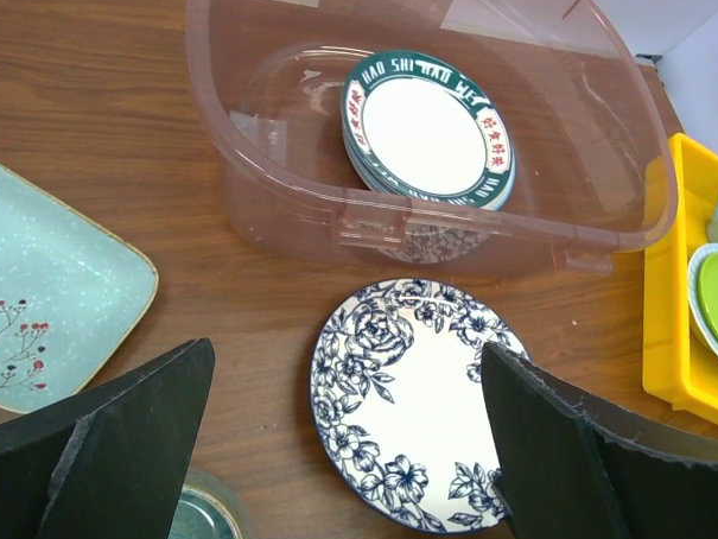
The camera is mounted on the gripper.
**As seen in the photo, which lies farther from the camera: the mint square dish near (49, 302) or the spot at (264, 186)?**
The mint square dish near (49, 302)

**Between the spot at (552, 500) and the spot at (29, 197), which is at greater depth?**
The spot at (29, 197)

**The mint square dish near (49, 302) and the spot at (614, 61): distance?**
Approximately 0.55 metres

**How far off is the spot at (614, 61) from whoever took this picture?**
Approximately 0.46 metres

